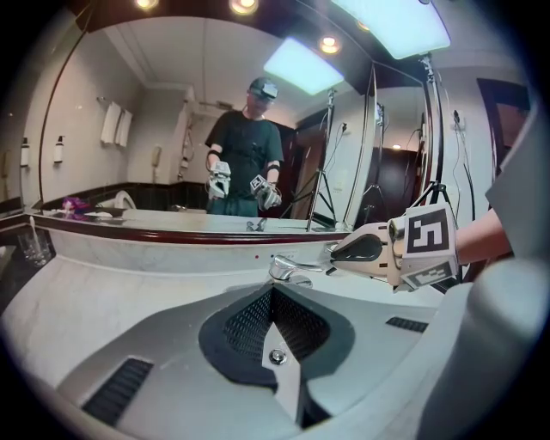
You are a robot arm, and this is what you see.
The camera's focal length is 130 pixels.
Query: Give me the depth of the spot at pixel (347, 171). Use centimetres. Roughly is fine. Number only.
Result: 91
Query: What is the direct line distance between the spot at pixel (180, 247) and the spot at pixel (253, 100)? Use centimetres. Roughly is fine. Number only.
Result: 91
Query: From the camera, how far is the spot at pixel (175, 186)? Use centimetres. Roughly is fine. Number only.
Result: 157
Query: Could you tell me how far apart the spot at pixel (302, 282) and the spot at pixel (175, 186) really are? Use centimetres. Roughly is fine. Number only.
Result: 201
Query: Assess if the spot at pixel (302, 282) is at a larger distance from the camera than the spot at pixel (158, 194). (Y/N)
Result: N
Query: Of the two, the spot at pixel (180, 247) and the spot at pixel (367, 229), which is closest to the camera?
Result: spot at pixel (367, 229)
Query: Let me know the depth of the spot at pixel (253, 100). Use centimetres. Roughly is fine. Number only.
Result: 65
